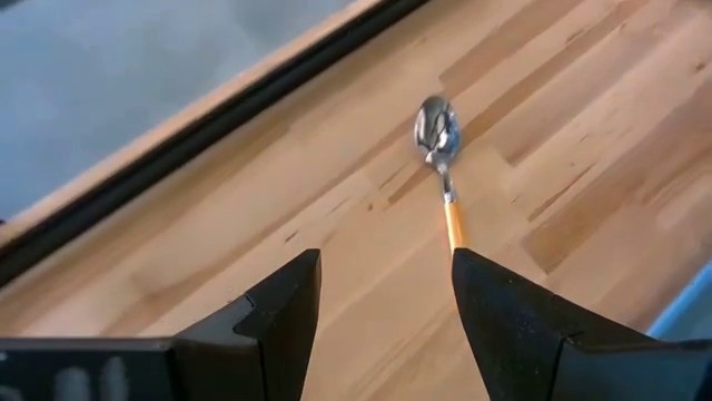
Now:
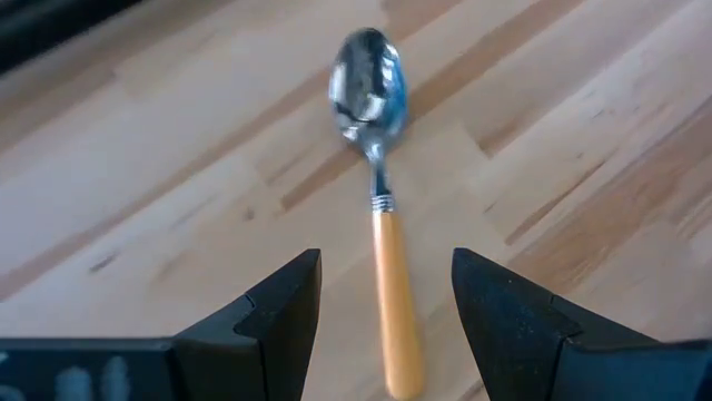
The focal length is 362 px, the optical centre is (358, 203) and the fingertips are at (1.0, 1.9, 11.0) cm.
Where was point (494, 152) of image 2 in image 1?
[516, 163]
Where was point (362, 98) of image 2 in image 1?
[434, 137]
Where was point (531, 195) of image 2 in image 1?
[542, 190]
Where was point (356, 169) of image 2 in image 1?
[432, 178]
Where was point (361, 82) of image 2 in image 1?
[435, 126]
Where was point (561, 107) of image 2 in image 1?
[558, 134]
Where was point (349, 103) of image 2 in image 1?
[427, 140]
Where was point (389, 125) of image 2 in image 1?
[451, 150]
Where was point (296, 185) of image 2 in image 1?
[396, 189]
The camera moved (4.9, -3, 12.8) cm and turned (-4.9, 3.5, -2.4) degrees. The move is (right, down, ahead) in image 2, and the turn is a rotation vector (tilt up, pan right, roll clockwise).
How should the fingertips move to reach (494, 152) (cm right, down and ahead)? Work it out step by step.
In image 1: (516, 163)
Lens distortion: small, but the shift is too small to rely on once the turn is undone
Depth by eye ≈ 21.5 cm
Right of the camera = (x - centre x) * depth / focal length = (494 - 358) * 21.5 / 362 = 8.1 cm
Down from the camera = (y - centre y) * depth / focal length = (152 - 203) * 21.5 / 362 = -3.0 cm
Offset = (right, down, depth) - fingertips = (8.1, -3.0, 21.5) - (1.0, 1.9, 11.0) = (7.1, -4.9, 10.5) cm
If I closed now, would that point be between the fingertips? no
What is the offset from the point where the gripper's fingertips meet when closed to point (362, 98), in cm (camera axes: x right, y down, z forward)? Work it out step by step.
In image 1: (434, 137)
Lens distortion: small
Corrected for the turn = (434, 137) rotated by (4.9, -3.5, 2.4) degrees = (416, 108)
Disparity in x = 416 - 362 = 54 px
Pixels from centre = 416 - 358 = 58 px
Depth = (focal length * move right - pixels from centre * move ahead) / disparity = (362 * 4.9 - 58 * 12.8) / 54 = (1773.8 - 742.4) / 54 = 1031.4 / 54 = 19.1 cm
Right of the camera = (x - centre x) * depth / focal length = (362 - 358) * 19.1 / 362 = 0.2 cm
Down from the camera = (y - centre y) * depth / focal length = (98 - 203) * 19.1 / 362 = -5.5 cm
Offset = (right, down, depth) - fingertips = (0.2, -5.5, 19.1) - (1.0, 1.9, 11.0) = (-0.8, -7.4, 8.1) cm
If I closed now, would that point be between the fingertips? no
